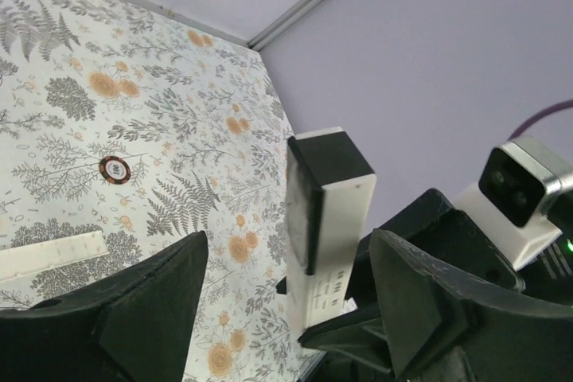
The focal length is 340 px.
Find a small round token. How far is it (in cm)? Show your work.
Position in the image: (114, 169)
Opposite edges: (103, 158), (126, 181)
Size in the image = sqrt((126 - 103)^2 + (181 - 158)^2) = 33 px
Physical size: about 3.9 cm
Depth = focal length * physical size / size in the image = 340 * 3.9 / 33 = 40.2 cm
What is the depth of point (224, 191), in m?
0.595
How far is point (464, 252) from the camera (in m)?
0.211
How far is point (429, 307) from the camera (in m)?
0.088
